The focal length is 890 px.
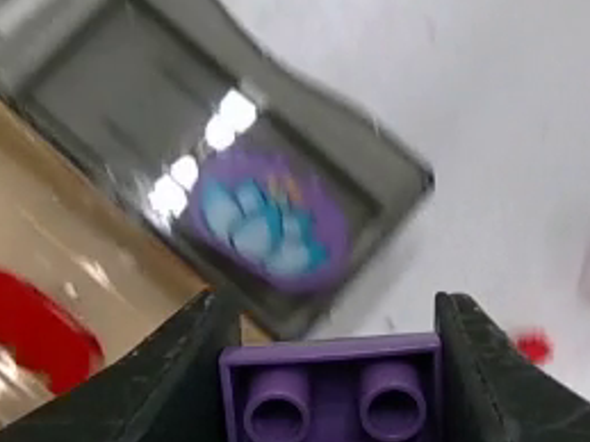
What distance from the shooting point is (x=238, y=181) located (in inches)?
13.18

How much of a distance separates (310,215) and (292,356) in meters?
0.207

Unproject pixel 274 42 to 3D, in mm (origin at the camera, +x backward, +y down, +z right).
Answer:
(-379, -76, -8)

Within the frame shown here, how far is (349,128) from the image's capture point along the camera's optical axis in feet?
1.050

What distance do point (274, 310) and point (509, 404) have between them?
0.799 ft

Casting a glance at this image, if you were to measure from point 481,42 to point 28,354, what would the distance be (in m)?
0.223

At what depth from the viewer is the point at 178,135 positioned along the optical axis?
37.0 cm

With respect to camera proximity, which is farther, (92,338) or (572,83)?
(572,83)

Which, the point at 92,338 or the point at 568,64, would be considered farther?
the point at 568,64

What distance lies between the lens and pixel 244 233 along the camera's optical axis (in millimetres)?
332

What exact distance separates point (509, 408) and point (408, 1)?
1.037 ft

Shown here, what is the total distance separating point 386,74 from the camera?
379 millimetres

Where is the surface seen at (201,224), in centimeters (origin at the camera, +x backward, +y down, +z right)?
(-33.1, 0.1, -3.4)

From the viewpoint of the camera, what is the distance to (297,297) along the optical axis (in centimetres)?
33.3

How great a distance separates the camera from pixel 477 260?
0.369 m

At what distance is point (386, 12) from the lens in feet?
1.257

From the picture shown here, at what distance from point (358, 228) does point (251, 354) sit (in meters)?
0.208

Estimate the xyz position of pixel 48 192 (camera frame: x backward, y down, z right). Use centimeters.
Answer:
(-36.4, -1.1, -9.7)

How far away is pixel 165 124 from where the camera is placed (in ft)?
1.216

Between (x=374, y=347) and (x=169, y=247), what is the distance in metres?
0.213
